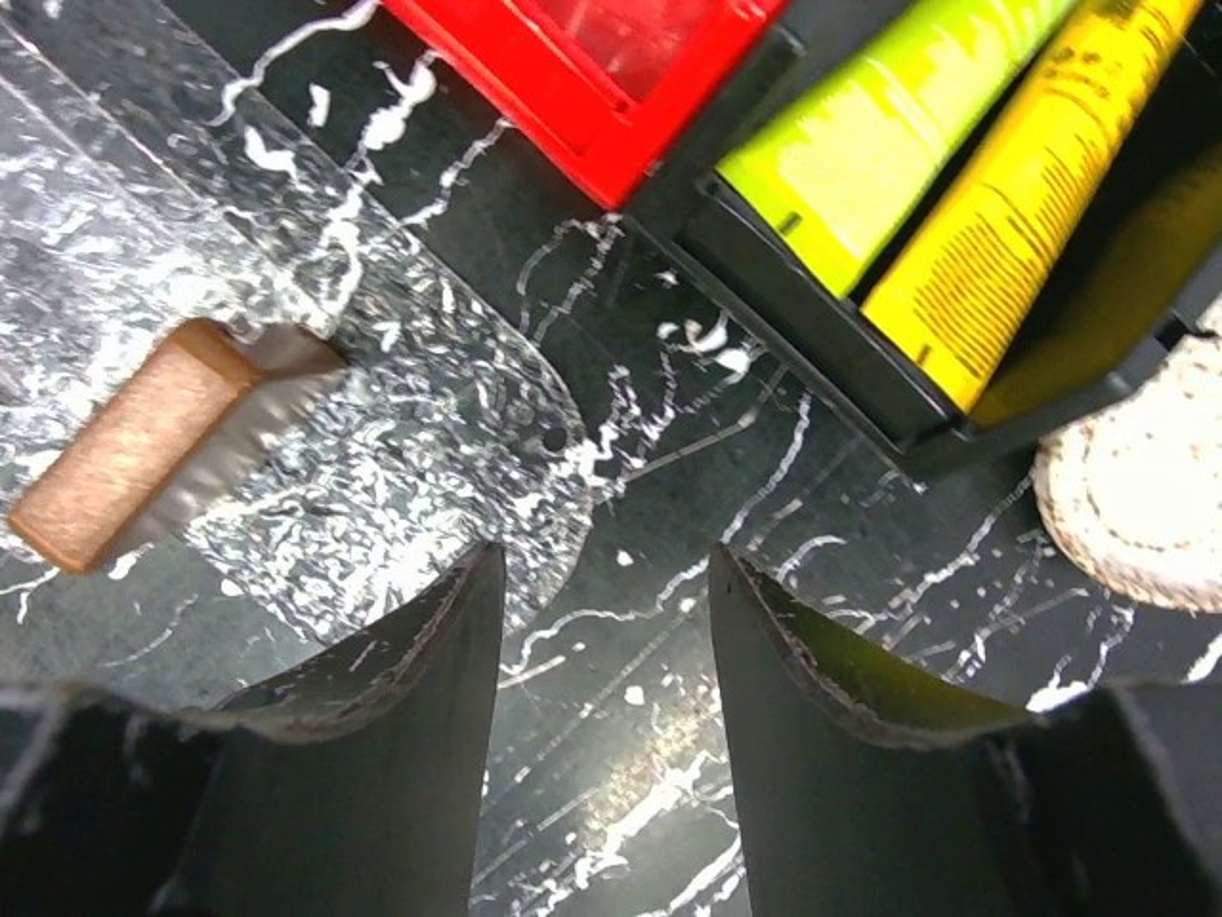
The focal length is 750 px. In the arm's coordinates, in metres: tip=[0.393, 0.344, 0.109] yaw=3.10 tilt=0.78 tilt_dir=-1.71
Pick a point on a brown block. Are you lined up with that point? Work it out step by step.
Brown block: pixel (201, 411)
Spot straight below the gripper: (584, 499)
Gap right in the picture: about -0.080 m
Gap up in the picture: about 0.031 m
Picture right, in the arm's axes = (cos(yaw), sin(yaw)) = (cos(3.10), sin(3.10)) = (-0.999, 0.042)
Picture up, in the arm's axes = (-sin(yaw), cos(yaw)) = (-0.042, -0.999)
Move = gap right * picture right + gap up * picture up = -0.080 * (-0.999, 0.042) + 0.031 * (-0.042, -0.999) = (0.079, -0.034) m
Target = tip + move = (0.393, 0.344) + (0.079, -0.034) = (0.472, 0.310) m
Distance to move = sqrt(0.079^2 + (-0.034)^2) = 0.086 m
Lined up (within 0.02 m)? 0.086 >= 0.02, so no
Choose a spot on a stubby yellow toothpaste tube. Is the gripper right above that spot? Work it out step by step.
Stubby yellow toothpaste tube: pixel (842, 167)
Spot straight below the gripper: (584, 499)
Gap right in the picture: about 0.066 m
Gap up in the picture: about 0.093 m
Picture right, in the arm's axes = (cos(yaw), sin(yaw)) = (cos(3.10), sin(3.10)) = (-0.999, 0.042)
Picture up, in the arm's axes = (-sin(yaw), cos(yaw)) = (-0.042, -0.999)
Move = gap right * picture right + gap up * picture up = 0.066 * (-0.999, 0.042) + 0.093 * (-0.042, -0.999) = (-0.070, -0.090) m
Target = tip + move = (0.393, 0.344) + (-0.070, -0.090) = (0.323, 0.254) m
Distance to move = sqrt((-0.070)^2 + (-0.090)^2) = 0.114 m
Lined up (within 0.02 m)? 0.114 >= 0.02, so no
